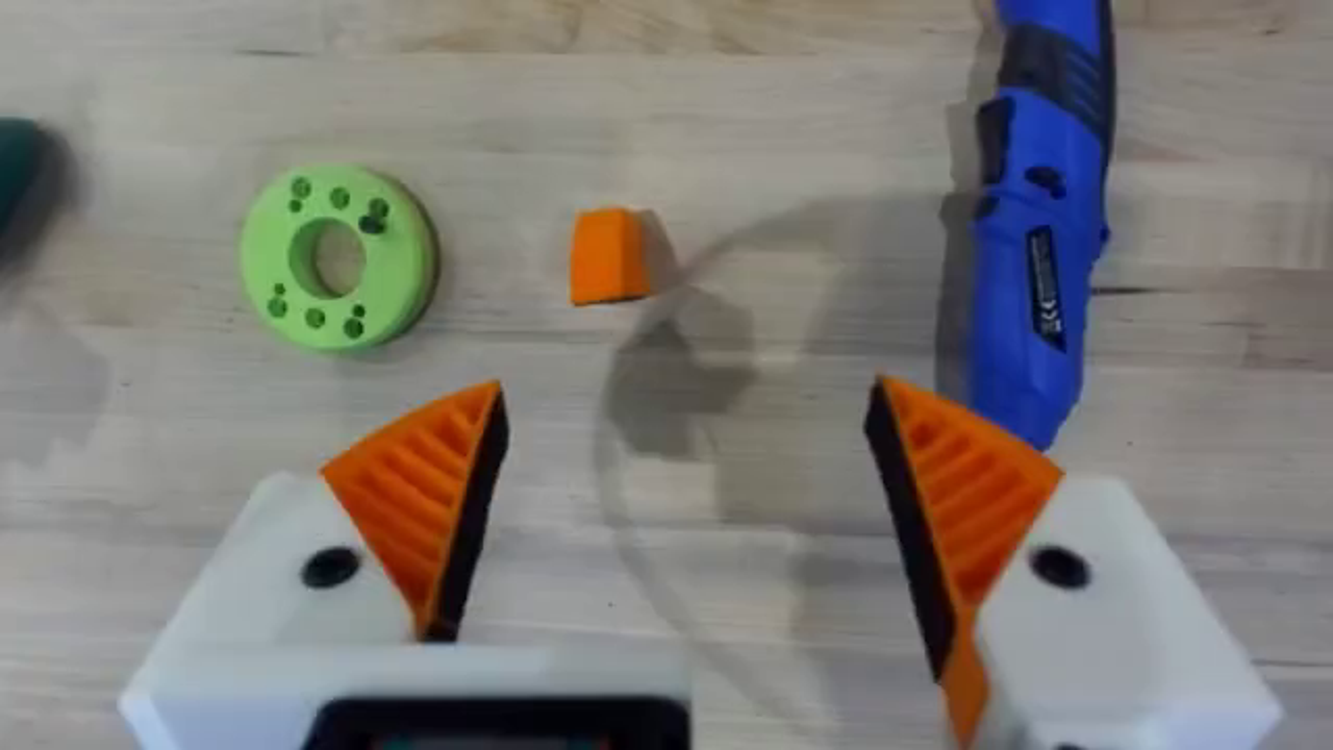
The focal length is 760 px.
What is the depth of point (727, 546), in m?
0.38
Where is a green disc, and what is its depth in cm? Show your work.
Location: (321, 196)
Endpoints: (240, 257), (434, 257)
Span in pixels = 434 − 240 = 194 px
True span ≈ 9.2 cm
Distance from the camera = focal length × true span ÷ span in pixels = 760 × 9.2 ÷ 194 = 36.0 cm
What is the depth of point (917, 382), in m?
0.36
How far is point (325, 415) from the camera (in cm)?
38.6
